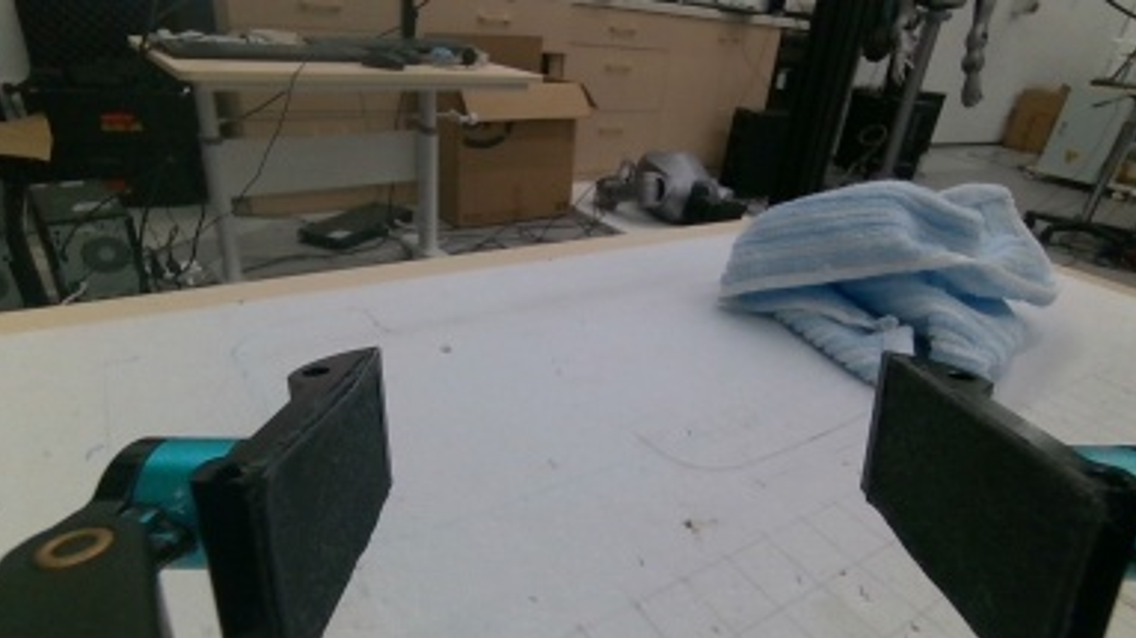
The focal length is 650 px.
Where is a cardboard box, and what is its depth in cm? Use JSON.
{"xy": [1036, 108], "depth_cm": 439.6}
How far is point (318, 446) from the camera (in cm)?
7.8
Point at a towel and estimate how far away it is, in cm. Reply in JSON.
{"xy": [888, 265], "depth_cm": 34.5}
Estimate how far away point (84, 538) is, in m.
0.061
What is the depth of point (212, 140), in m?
1.513
